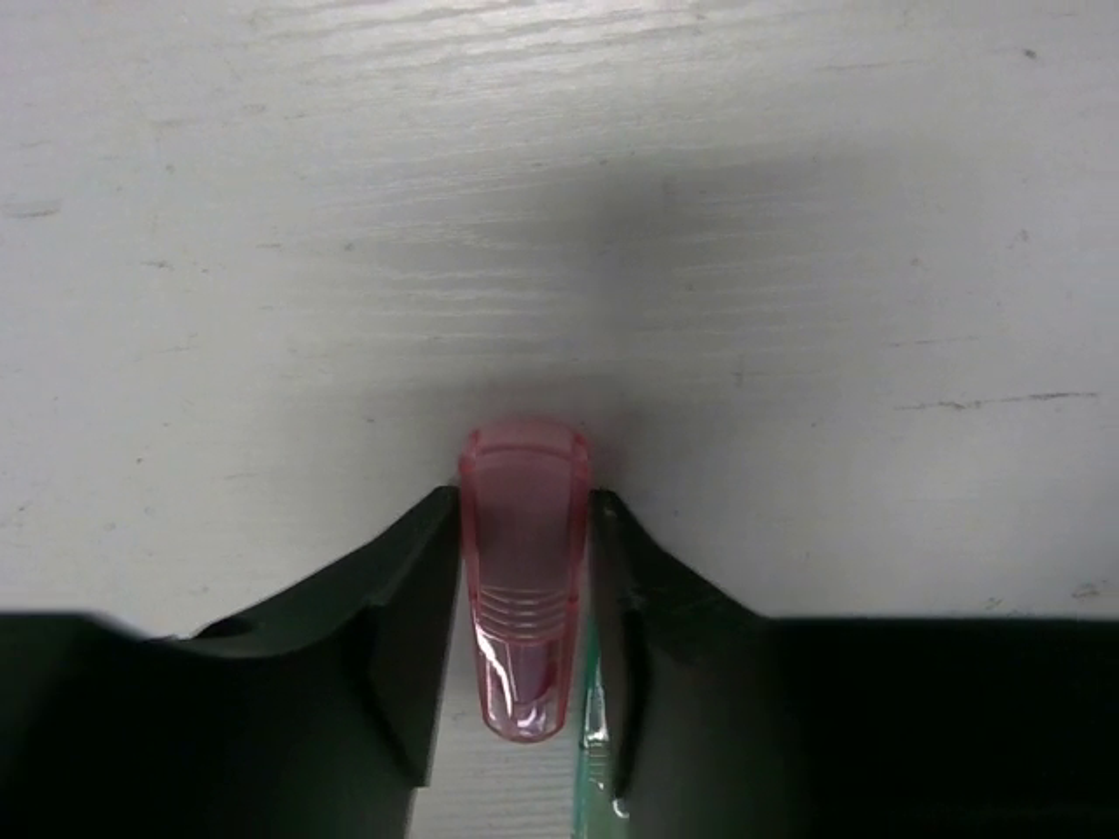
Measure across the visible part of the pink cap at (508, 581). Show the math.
Actual size ≈ 2.3 cm
Edges: (469, 581), (577, 581)
Size in the image = 577 - 469 = 108 px
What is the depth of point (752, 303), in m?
0.130
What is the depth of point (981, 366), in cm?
13.3
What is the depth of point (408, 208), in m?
0.126
